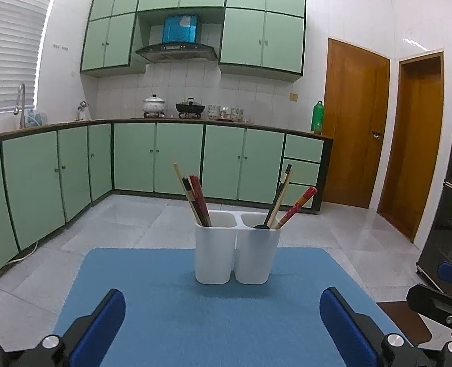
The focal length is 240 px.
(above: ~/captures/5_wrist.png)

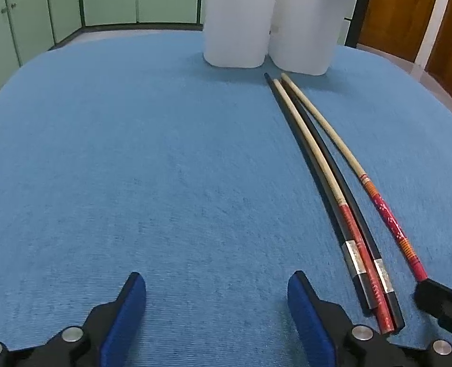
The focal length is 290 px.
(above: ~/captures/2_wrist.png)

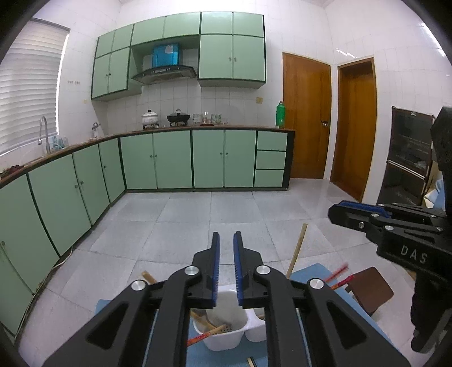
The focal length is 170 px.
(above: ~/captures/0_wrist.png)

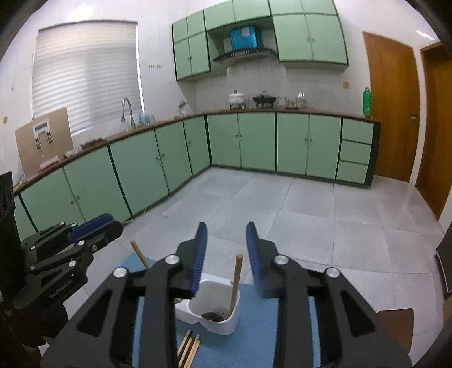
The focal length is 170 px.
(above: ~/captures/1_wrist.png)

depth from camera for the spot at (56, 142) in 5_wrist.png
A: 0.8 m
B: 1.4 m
B
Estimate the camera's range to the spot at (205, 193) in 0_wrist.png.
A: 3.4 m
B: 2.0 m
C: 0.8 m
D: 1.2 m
B
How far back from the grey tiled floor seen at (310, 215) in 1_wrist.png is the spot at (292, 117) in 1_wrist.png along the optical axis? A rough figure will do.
0.3 m
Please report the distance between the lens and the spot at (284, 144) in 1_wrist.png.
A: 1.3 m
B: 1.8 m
B
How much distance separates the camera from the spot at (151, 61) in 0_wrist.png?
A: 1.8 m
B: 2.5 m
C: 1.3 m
A
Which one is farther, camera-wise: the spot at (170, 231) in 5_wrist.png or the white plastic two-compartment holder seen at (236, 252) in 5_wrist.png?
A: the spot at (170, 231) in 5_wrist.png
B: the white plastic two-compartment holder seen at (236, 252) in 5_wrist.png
A
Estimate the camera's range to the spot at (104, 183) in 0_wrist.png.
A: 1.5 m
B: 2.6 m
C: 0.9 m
A
